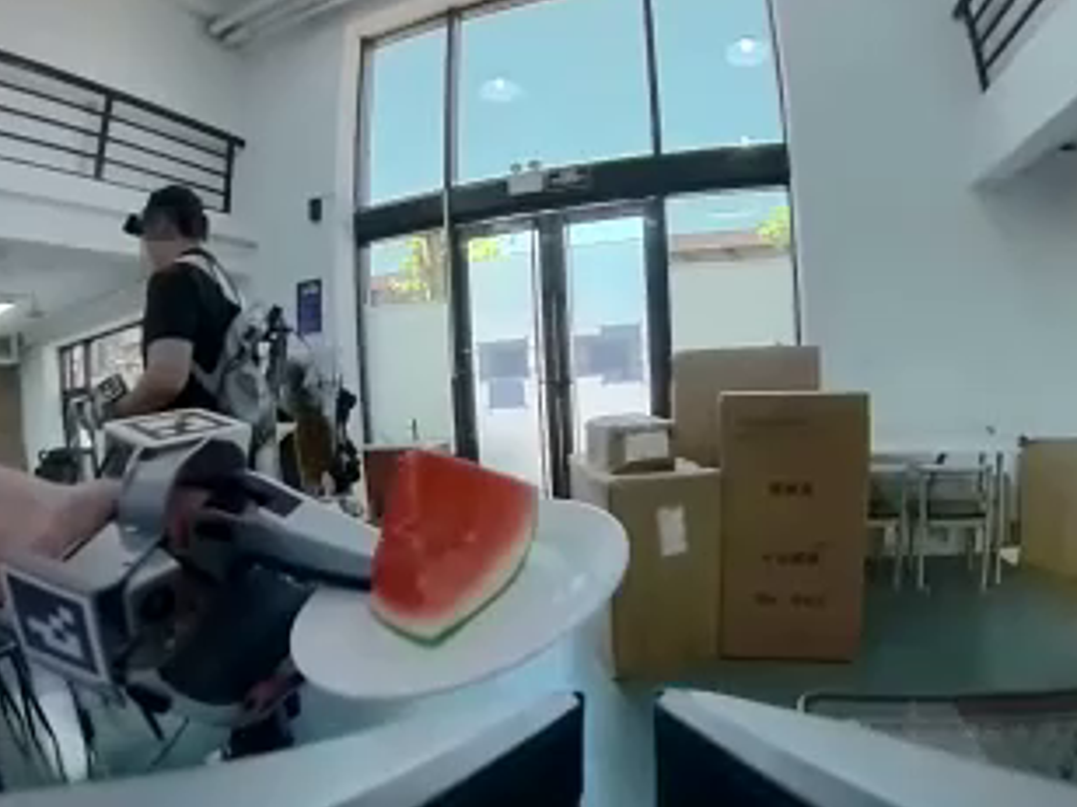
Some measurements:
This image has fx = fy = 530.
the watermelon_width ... 58mm.
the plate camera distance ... 212mm.
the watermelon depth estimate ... 204mm.
